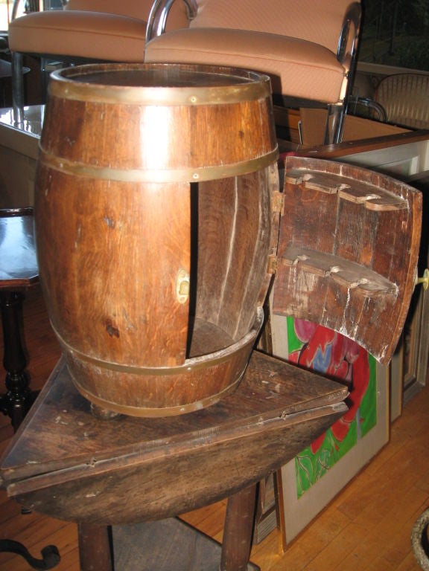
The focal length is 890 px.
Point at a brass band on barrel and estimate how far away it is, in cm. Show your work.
Pixel: (158, 172)
Edge pixels: (42, 163), (276, 159)
Size in the image = √((276 - 42)² + (163 - 159)²) = 234 px
Physical size ≈ 33.0 cm
Distance from the camera = focal length · physical size / size in the image = 890 · 33.0 / 234 = 125.5 cm
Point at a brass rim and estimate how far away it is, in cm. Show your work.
Pixel: (159, 93)
Edge pixels: (49, 85), (269, 88)
Size in the image = √((269 - 49)² + (88 - 85)²) = 220 px
Physical size ≈ 30.6 cm
Distance from the camera = focal length · physical size / size in the image = 890 · 30.6 / 220 = 123.8 cm
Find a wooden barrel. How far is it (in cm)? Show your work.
Pixel: (157, 230)
Edge pixels: (154, 415), (157, 64)
Size in the image = √((157 - 154)² + (415 - 64)²) = 351 px
Physical size ≈ 51.3 cm
Distance from the camera = focal length · physical size / size in the image = 890 · 51.3 / 351 = 130.1 cm
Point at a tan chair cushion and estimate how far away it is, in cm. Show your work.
Pixel: (258, 56)
Edge pixels: (151, 40), (343, 76)
Size in the image = √((343 - 151)² + (76 - 40)²) = 195 px
Physical size ≈ 48.9 cm
Distance from the camera = focal length · physical size / size in the image = 890 · 48.9 / 195 = 223.2 cm
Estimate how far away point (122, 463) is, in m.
1.36
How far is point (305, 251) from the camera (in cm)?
154.9
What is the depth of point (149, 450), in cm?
138.6
